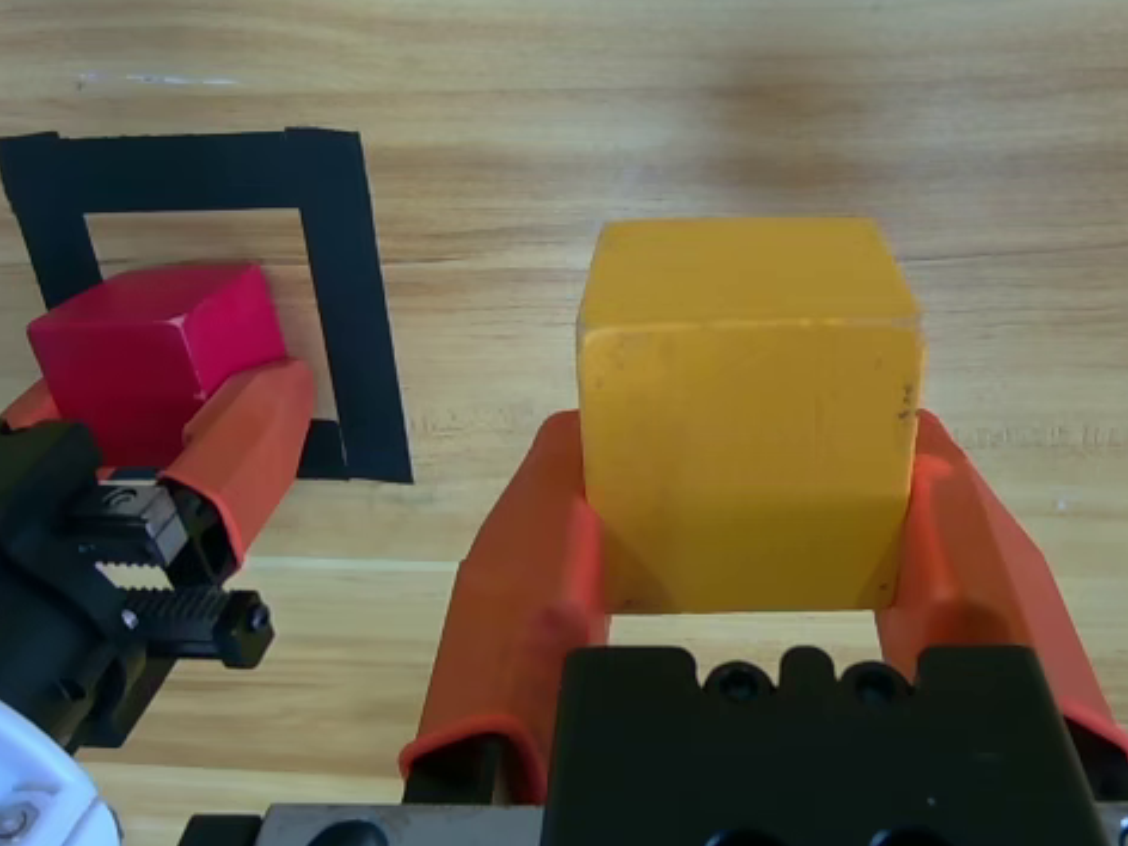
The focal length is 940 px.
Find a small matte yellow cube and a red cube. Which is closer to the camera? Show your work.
Small matte yellow cube: at (751, 347), depth ≈ 10.7 cm
Red cube: at (139, 347), depth ≈ 22.0 cm
Compare the depths: 10.7 < 22.0
Closer to the camera: small matte yellow cube
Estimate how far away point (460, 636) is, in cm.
9.7
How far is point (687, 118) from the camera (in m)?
0.230
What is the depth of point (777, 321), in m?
0.106
